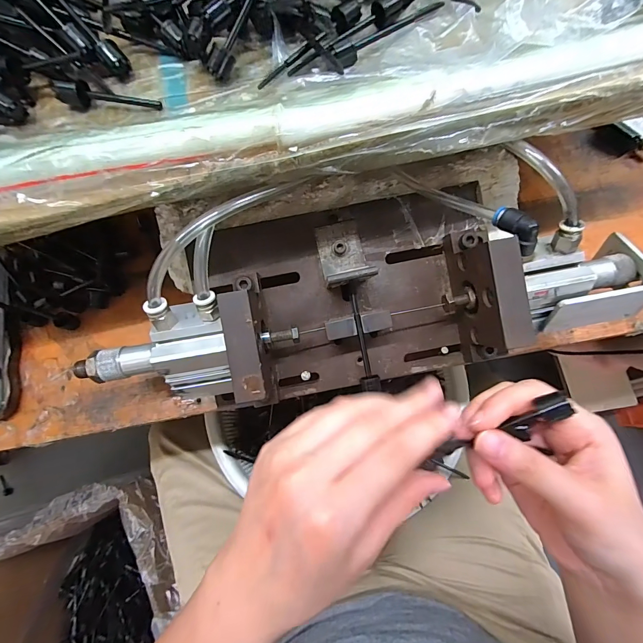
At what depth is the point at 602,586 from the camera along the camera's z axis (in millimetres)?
198

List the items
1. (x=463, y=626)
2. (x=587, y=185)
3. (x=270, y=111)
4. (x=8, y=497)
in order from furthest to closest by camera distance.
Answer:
(x=8, y=497)
(x=587, y=185)
(x=463, y=626)
(x=270, y=111)

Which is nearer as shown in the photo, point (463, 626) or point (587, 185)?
point (463, 626)

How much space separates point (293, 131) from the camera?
19.6 cm

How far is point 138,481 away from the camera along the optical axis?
0.561 m

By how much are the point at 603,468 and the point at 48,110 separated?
392mm

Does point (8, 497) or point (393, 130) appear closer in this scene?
point (393, 130)

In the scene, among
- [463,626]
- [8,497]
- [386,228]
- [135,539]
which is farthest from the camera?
[8,497]

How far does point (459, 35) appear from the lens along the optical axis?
207 millimetres

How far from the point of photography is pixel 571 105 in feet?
0.689

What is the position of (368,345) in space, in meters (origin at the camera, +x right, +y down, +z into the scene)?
(0.039, 0.020, 0.292)

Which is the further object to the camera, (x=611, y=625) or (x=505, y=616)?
(x=505, y=616)

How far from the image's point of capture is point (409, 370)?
0.291 meters

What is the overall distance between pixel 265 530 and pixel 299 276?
185 millimetres

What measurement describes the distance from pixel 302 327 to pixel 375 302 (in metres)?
0.065

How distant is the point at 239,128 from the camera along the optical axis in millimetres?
191

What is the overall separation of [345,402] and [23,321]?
0.320m

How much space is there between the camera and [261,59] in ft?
0.752

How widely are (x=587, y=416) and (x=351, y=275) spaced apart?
0.159 m

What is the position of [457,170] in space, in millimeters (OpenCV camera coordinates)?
(118, -132, 304)

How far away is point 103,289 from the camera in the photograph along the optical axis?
1.076 feet

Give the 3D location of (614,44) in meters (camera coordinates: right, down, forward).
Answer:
(0.174, -0.164, 0.206)

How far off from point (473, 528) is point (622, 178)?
40.4 cm
